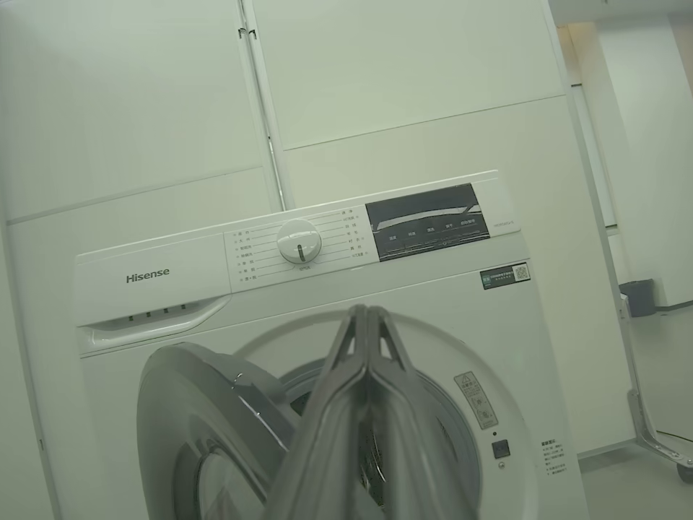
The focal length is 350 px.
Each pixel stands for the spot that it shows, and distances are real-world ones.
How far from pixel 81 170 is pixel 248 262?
2.678ft

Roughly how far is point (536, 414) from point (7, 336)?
45.59 inches

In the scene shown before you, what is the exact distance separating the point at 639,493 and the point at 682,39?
3.070 m

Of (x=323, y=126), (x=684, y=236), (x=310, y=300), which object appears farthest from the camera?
(x=684, y=236)

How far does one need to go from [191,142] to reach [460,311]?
32.55 inches

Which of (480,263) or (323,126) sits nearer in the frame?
(480,263)

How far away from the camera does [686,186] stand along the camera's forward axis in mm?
2250

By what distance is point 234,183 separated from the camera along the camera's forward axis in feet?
3.038

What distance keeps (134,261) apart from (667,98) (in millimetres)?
3268

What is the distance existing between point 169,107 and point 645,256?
9.199ft

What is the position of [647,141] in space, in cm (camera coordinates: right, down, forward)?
(201.2, -79.5, 226.4)

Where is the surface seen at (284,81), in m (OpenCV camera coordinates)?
(-0.157, -0.454, 0.924)

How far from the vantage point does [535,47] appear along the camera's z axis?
0.946 metres

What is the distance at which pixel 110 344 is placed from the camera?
0.403m

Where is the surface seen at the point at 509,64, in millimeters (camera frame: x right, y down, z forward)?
(434, -521, 938)

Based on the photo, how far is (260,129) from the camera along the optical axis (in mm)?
931

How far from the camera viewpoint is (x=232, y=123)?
3.060ft

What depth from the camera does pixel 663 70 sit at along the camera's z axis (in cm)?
230.7

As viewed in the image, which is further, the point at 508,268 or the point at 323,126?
the point at 323,126

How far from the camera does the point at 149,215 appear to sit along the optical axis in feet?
3.051

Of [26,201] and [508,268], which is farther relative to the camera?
[26,201]

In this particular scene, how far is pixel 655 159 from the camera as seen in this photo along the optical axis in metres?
2.256

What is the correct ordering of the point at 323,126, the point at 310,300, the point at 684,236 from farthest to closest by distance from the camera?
1. the point at 684,236
2. the point at 323,126
3. the point at 310,300
